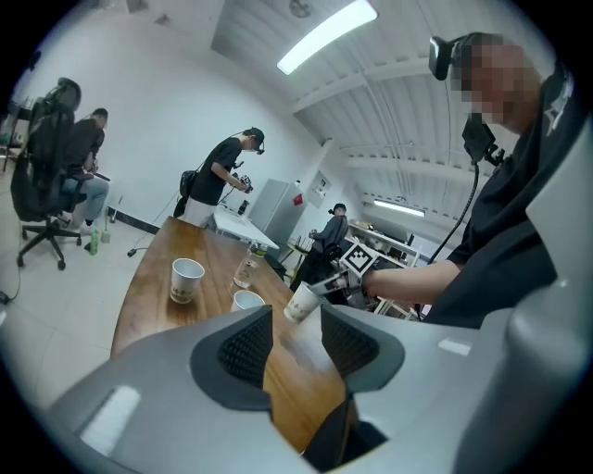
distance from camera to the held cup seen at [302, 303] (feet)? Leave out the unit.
1.1

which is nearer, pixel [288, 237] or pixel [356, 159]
pixel [288, 237]

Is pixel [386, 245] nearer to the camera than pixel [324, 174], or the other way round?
pixel [324, 174]

